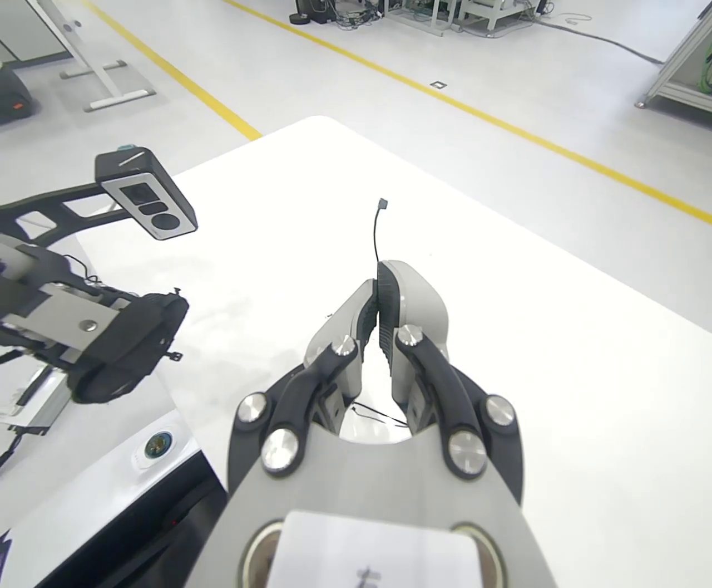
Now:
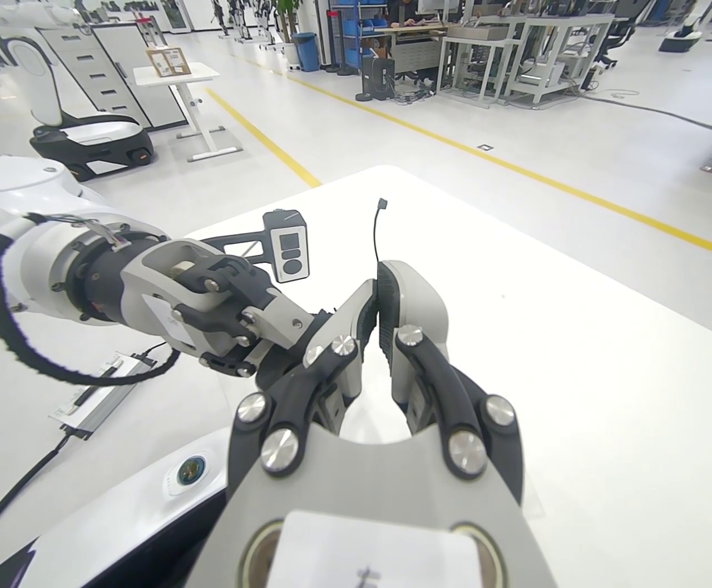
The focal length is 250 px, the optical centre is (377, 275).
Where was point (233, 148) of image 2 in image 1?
[143, 92]
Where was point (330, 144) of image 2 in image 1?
[265, 83]
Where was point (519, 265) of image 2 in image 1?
[447, 222]
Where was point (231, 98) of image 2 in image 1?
[128, 22]
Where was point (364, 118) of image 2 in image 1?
[303, 47]
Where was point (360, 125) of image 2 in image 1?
[299, 57]
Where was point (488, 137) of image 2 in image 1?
[441, 72]
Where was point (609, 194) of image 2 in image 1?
[554, 135]
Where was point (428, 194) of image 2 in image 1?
[363, 150]
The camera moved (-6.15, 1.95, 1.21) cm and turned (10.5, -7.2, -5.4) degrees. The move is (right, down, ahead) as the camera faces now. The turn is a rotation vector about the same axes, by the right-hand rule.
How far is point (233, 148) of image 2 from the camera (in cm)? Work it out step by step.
In image 1: (143, 92)
Lens distortion: small
Corrected for the turn = (143, 92) rotated by (-10.5, 7.2, 5.4) degrees = (228, 152)
Parallax in x = 228 − 233 = -5 px, too small to triangulate
Depth by eye ≈ 249.1 cm
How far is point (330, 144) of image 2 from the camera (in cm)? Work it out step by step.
In image 1: (265, 83)
Lens distortion: small
Corrected for the turn = (265, 83) rotated by (-10.5, 7.2, 5.4) degrees = (324, 147)
Parallax in x = 324 − 330 = -6 px, too small to triangulate
Depth by eye ≈ 257.5 cm
